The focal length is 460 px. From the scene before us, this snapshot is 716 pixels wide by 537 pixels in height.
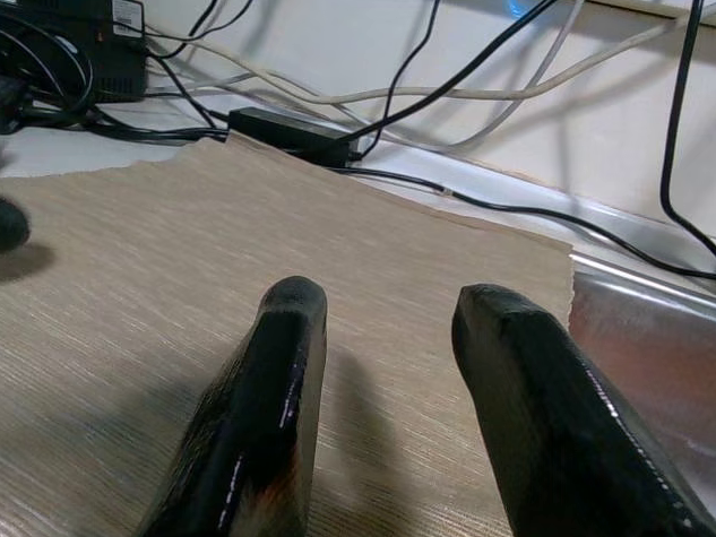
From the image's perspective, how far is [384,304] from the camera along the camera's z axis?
24.4 centimetres

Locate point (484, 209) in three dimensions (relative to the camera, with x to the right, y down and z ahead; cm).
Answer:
(13.2, -6.2, 46.8)

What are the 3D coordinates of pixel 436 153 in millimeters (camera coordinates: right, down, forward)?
(86, -127, 493)

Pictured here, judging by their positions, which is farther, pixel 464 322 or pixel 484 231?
pixel 484 231

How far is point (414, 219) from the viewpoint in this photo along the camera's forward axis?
37.4 centimetres

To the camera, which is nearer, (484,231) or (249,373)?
(249,373)

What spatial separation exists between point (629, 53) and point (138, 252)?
0.439 m

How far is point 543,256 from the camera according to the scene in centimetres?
34.5

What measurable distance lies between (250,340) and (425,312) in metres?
0.181

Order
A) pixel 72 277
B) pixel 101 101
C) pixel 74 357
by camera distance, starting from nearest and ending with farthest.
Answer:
pixel 74 357
pixel 72 277
pixel 101 101

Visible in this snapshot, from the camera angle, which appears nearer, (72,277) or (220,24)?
(72,277)

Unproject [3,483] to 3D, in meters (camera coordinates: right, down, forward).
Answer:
(-0.094, 0.057, 0.119)

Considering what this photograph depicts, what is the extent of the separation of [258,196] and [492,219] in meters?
0.235

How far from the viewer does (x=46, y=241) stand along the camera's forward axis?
0.226 m

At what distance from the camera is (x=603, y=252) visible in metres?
0.432

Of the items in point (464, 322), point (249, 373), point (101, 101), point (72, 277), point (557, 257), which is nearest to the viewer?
point (249, 373)

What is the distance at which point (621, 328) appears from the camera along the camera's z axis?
387 millimetres

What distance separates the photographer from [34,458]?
12.7 cm

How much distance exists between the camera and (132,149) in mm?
386

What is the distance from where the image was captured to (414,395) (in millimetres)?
184

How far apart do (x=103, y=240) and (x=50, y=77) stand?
0.288 meters

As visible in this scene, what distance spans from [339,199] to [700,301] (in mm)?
315

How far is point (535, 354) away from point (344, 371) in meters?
0.129
